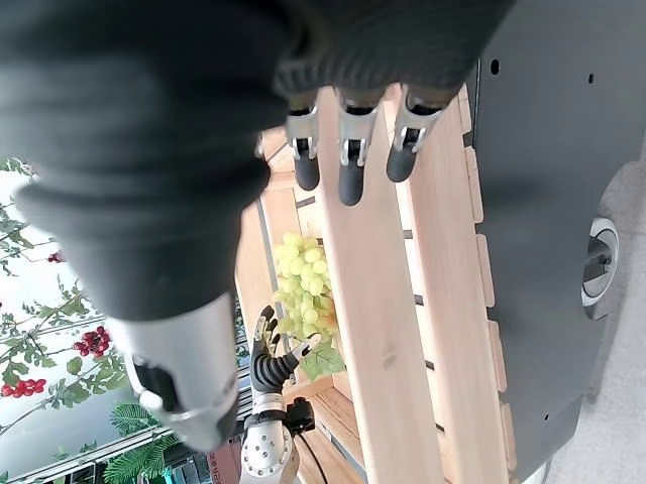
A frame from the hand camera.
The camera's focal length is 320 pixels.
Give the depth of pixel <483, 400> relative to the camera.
0.223 m.

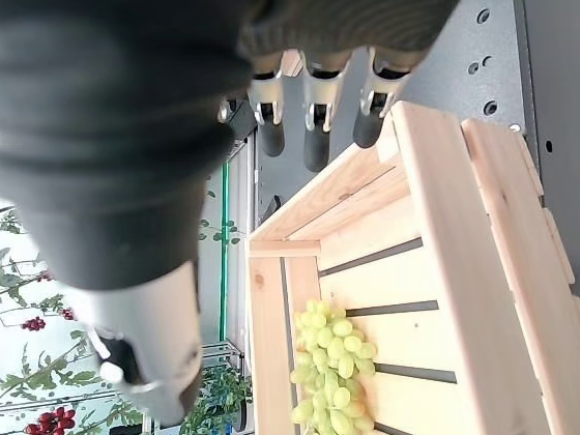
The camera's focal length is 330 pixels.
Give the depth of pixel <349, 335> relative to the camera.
0.392 m.

